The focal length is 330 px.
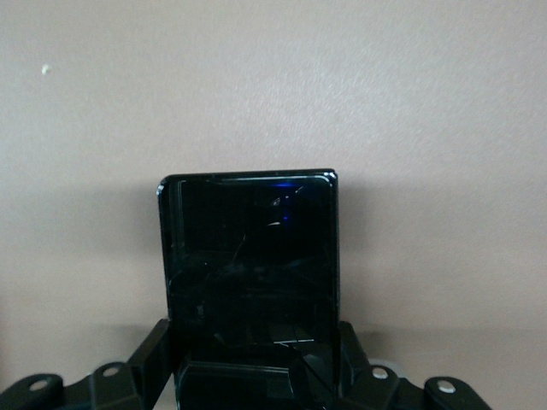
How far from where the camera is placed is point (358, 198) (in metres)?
0.138

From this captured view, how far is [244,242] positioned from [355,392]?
0.208ft

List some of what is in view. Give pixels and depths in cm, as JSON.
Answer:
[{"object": "black slab phone", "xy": [249, 257], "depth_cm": 13.0}]

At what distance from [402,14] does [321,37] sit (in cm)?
3.2

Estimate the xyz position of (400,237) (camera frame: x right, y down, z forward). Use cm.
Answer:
(5.2, 1.2, 13.9)

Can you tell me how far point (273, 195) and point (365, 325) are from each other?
7.2cm

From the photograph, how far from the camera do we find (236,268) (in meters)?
0.131

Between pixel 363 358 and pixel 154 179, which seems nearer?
pixel 363 358

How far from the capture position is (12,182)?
14.4 centimetres

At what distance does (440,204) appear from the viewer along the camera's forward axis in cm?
13.6

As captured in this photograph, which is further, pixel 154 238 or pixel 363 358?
pixel 154 238

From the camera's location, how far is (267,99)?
0.441 ft

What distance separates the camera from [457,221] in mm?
137

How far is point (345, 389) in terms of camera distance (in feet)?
0.403

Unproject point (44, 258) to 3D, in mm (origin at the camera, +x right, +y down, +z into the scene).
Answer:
(-105, 22, 148)

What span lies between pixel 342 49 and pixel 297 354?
123mm

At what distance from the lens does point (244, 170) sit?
0.455ft
